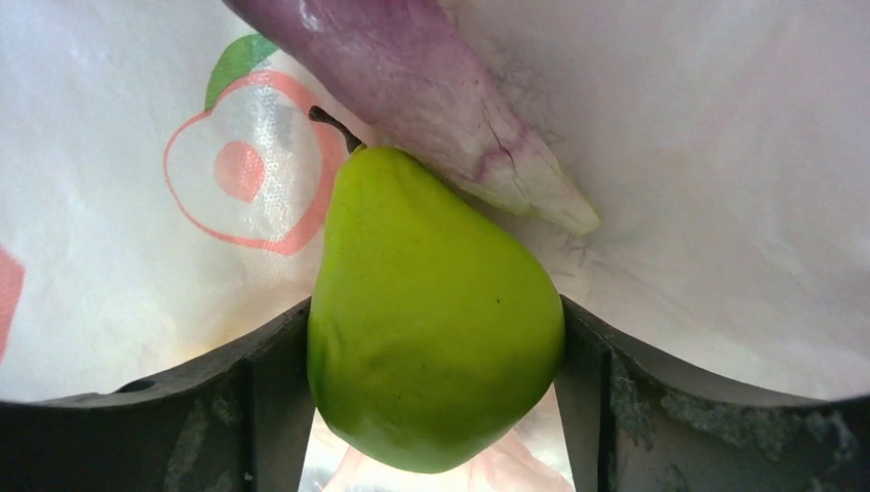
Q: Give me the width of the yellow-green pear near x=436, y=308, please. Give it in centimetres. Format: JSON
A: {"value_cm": 6.5}
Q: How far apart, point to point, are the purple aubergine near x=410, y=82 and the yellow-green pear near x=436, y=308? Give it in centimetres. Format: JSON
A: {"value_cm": 5.5}
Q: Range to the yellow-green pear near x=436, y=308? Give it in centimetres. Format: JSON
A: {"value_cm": 10.4}
